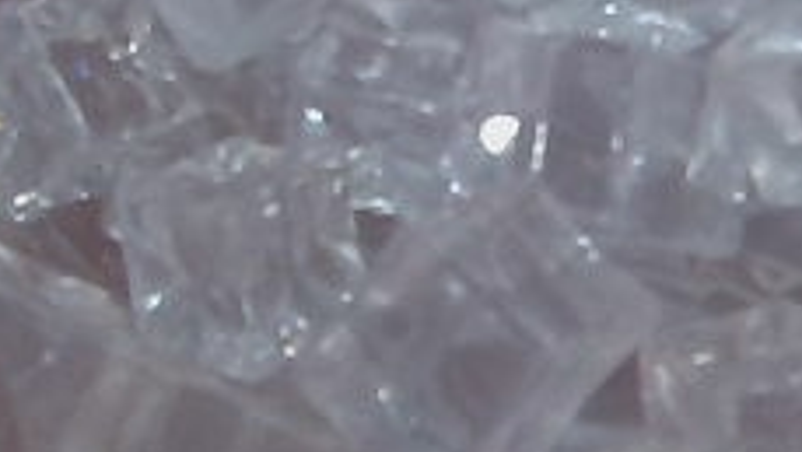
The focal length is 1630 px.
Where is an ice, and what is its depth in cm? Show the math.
Pixel: (236, 236)
Opposite edges: (215, 146), (272, 374)
Span in the image = √((272 − 215)² + (374 − 146)²) = 235 px
Actual span ≈ 2.5 cm
Distance from the camera = focal length × actual span / span in the image = 1630 × 2.5 / 235 = 17.3 cm
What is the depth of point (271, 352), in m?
0.157
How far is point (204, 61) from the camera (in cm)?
17.6
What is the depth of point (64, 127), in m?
0.169
